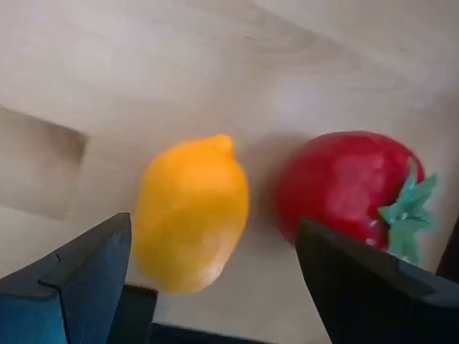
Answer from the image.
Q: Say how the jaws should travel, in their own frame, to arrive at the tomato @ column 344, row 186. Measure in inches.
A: Right 2.2 inches, then up 0.1 inches, then forward 1.0 inches
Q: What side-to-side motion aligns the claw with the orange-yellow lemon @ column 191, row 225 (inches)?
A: Left 0.3 inches
